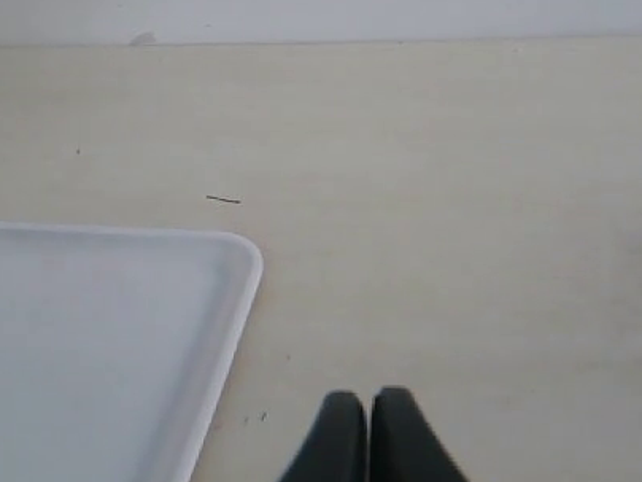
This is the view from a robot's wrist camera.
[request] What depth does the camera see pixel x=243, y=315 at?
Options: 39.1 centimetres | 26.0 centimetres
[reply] 39.1 centimetres
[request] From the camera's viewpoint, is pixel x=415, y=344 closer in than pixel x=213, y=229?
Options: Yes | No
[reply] Yes
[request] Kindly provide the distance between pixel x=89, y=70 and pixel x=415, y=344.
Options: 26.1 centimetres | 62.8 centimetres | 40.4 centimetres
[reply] 40.4 centimetres
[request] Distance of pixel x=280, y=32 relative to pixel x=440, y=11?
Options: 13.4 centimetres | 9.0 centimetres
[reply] 13.4 centimetres
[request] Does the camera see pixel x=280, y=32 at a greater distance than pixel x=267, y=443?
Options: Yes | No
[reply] Yes
